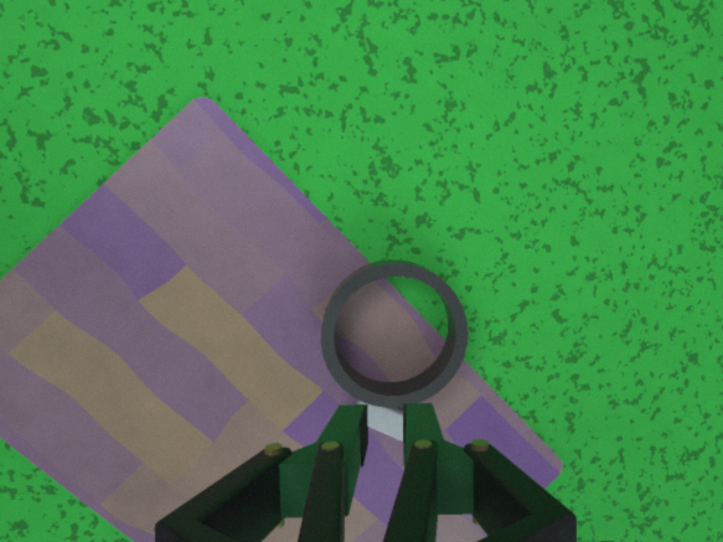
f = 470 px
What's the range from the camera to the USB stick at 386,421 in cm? 31.6
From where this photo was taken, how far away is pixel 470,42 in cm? 29.6
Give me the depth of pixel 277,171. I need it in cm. 30.2
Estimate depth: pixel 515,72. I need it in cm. 29.9
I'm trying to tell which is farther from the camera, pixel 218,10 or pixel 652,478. pixel 652,478
